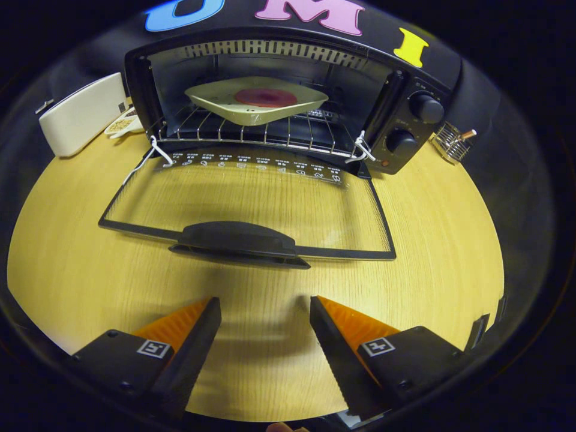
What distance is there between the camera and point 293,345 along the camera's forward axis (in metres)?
0.126

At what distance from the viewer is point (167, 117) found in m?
0.174

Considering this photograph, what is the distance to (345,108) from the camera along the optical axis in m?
0.229

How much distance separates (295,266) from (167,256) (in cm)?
11.4

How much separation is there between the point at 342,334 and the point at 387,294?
0.106 m

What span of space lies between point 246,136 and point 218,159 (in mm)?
47

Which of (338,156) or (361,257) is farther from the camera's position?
(338,156)

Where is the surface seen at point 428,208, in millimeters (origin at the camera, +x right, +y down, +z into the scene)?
(218, -16, 245)

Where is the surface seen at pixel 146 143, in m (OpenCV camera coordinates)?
(-0.208, -0.131, 0.221)

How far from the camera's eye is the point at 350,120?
0.217 meters

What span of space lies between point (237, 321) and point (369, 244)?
14.8 centimetres

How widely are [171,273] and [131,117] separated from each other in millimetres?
375

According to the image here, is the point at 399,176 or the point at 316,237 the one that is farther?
the point at 399,176

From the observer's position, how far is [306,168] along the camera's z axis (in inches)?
8.75

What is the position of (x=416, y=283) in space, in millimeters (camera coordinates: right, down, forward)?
(149, 84, 175)

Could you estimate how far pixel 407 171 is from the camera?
285mm

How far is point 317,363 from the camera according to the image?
0.118 meters

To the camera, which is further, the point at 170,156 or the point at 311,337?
the point at 170,156

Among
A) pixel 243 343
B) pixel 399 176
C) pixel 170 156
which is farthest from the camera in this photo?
pixel 399 176

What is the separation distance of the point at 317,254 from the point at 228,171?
0.141 metres

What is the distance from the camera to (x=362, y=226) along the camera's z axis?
20.0cm

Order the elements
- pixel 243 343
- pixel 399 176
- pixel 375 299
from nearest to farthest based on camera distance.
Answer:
pixel 243 343, pixel 375 299, pixel 399 176

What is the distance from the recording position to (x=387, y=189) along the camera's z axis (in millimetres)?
246
